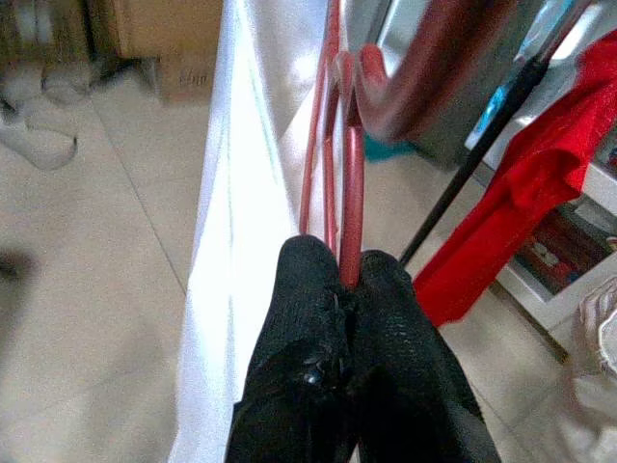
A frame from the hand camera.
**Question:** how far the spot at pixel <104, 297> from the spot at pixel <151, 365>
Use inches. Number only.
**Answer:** 8.0

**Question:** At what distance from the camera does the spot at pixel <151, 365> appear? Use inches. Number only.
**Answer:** 32.4

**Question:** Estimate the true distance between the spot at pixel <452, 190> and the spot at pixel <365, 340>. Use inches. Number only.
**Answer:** 24.5

